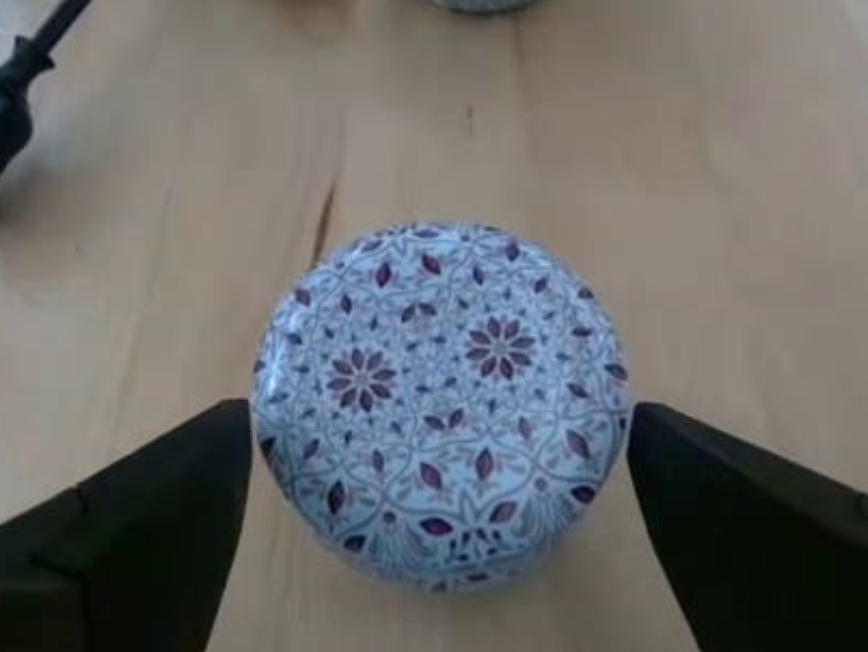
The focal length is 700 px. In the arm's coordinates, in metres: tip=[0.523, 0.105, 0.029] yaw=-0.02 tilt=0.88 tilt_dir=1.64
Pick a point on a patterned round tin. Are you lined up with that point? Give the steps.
Patterned round tin: at (445, 404)
Spot straight below the gripper: (451, 430)
Offset right in the image: about -0.001 m
Offset up in the image: about 0.000 m
Image right, in the arm's axes = (cos(yaw), sin(yaw)) = (cos(-0.02), sin(-0.02)) = (1.000, -0.020)
Image up, in the arm's axes = (-sin(yaw), cos(yaw)) = (0.020, 1.000)
Move = offset right * image right + offset up * image up = -0.001 * (1.000, -0.020) + 0.000 * (0.020, 1.000) = (-0.001, 0.000) m
Target = tip + move = (0.523, 0.105) + (-0.001, 0.000) = (0.522, 0.105) m
Distance to move = sqrt((-0.001)^2 + 0.000^2) = 0.001 m
Lined up (within 0.02 m)? 0.001 < 0.02, so yes
